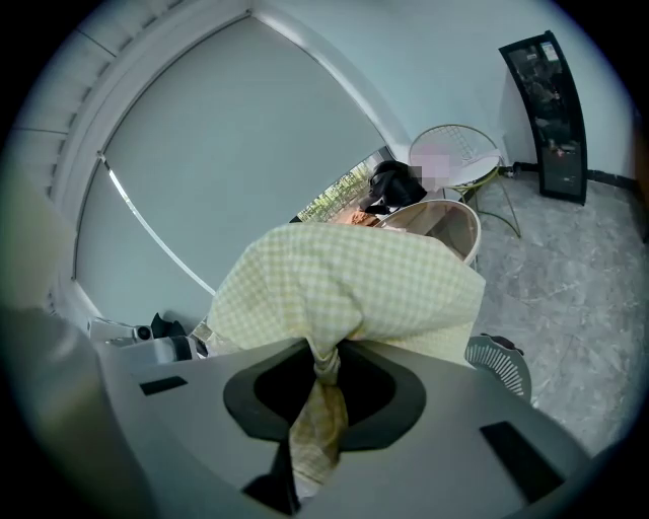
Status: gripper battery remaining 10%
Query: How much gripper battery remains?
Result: 10%
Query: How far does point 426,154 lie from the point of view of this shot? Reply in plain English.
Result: 69.0 centimetres.
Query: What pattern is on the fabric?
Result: It has a pale yellow-green and white checked pattern.
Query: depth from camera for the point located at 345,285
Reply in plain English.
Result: 9.4 centimetres.
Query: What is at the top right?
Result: It is a tall, dark cabinet with a glass front.
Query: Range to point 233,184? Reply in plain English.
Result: About 83.0 centimetres.
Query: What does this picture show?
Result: A wide-angle wrist or gripper camera view shows a checked cloth held in front of a round-cornered grey panel, in a room with a grey marbled floor, a chair and a dark cabinet.
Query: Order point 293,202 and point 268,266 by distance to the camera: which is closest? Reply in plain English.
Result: Point 268,266 is in front.
